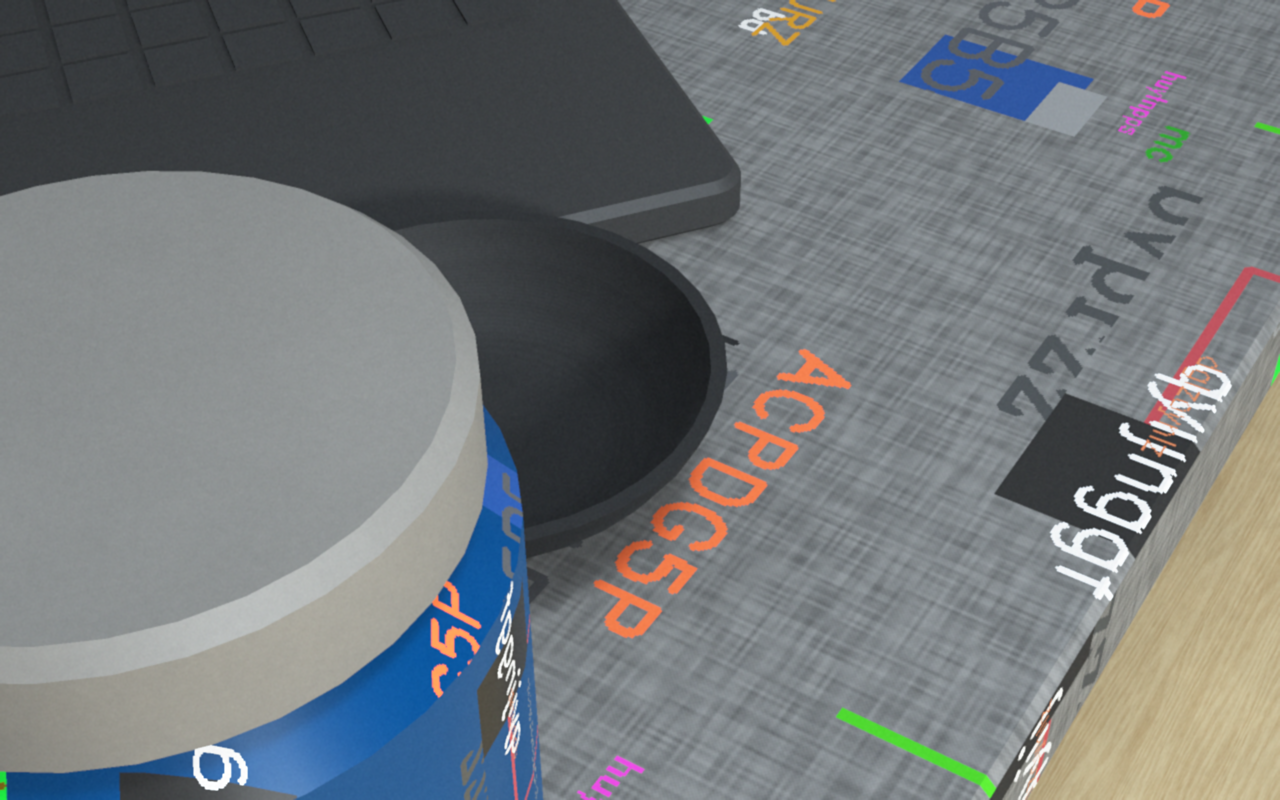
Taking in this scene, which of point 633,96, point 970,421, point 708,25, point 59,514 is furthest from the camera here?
point 708,25

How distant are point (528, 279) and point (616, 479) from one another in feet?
0.179

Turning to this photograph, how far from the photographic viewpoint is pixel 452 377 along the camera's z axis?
0.169 metres

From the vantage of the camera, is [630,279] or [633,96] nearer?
[630,279]

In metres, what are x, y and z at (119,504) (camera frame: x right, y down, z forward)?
(-0.043, 0.009, 0.158)

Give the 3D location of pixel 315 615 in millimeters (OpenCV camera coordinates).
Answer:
(-26, 17, 153)

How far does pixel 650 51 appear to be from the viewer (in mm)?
454

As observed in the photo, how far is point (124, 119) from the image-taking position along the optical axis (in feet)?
1.426

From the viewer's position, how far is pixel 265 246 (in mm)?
184

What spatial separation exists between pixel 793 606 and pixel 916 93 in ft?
0.563

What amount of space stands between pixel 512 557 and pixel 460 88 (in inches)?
10.98

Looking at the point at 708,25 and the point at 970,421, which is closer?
the point at 970,421

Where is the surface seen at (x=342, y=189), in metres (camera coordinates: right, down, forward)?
(-0.065, -0.046, 0.413)

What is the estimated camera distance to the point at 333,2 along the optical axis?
1.546ft

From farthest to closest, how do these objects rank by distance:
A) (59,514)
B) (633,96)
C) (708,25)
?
(708,25)
(633,96)
(59,514)

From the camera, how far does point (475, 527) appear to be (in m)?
0.178

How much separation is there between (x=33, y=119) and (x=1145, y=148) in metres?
0.257

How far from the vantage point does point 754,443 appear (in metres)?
0.369

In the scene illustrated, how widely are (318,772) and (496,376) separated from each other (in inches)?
8.67

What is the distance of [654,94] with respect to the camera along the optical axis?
0.440 meters

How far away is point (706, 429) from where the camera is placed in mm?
337

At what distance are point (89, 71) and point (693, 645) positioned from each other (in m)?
0.218
